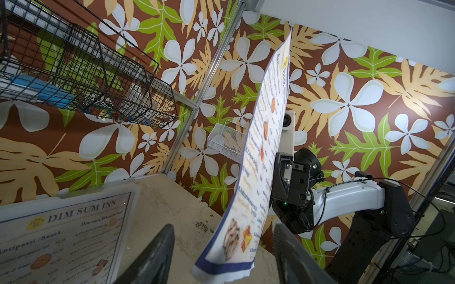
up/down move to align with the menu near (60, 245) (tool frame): 4.3 inches down
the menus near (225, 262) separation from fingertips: 0.7 inches
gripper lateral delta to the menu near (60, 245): 8.1 inches to the left
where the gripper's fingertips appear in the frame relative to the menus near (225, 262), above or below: above
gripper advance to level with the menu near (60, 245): 2.3 inches
